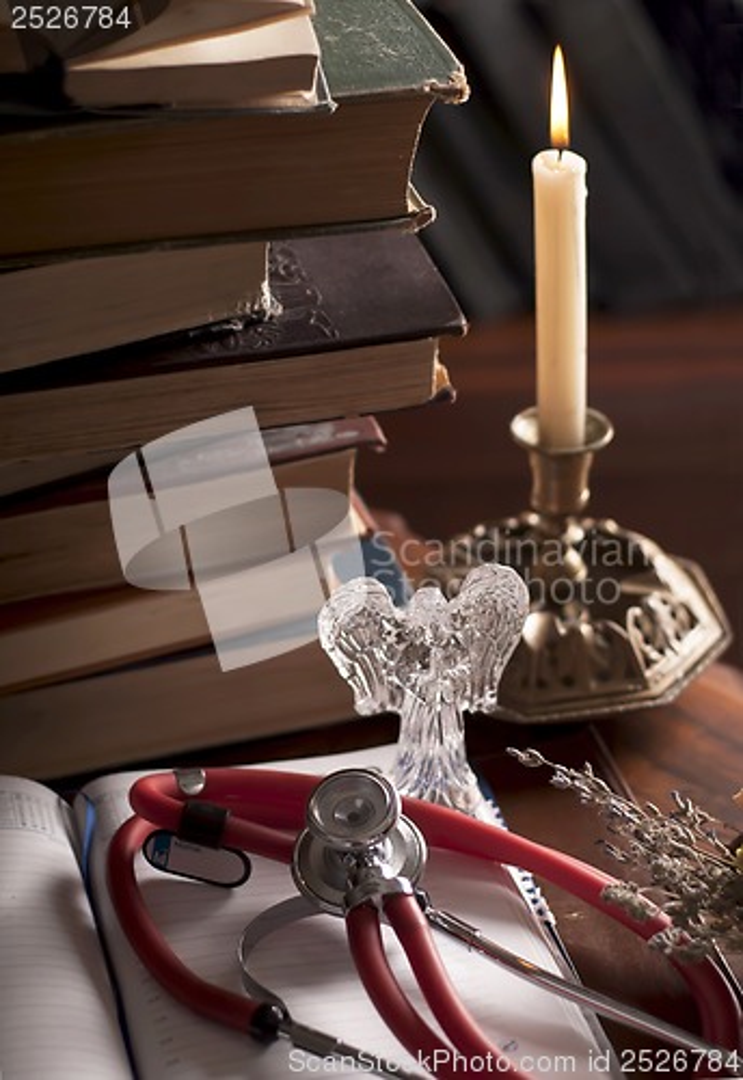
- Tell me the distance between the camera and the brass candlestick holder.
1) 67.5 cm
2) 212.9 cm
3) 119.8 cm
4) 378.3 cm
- 3
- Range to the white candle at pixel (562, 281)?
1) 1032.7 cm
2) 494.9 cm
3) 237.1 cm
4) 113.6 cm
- 4
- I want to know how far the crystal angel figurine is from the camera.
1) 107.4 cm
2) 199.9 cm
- 1
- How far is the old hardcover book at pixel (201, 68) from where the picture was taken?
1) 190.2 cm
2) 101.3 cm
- 2
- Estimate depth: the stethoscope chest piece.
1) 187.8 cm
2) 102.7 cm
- 2
